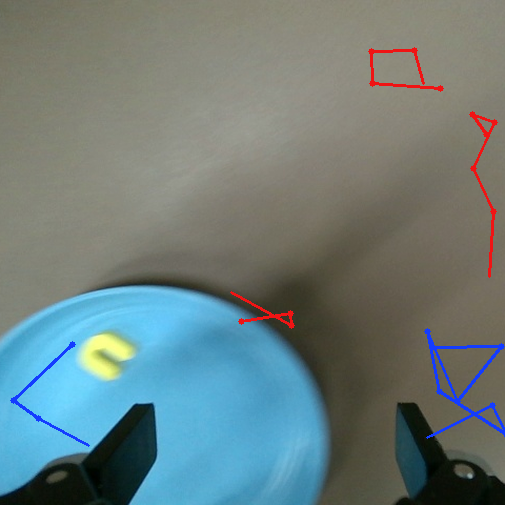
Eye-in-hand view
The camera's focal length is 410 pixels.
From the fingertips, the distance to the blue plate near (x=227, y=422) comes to 0.096 m.
